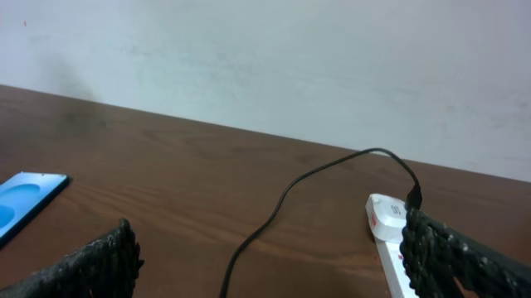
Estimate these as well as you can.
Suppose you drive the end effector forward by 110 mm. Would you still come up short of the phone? yes
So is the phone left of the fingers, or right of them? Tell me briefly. Left, no doubt.
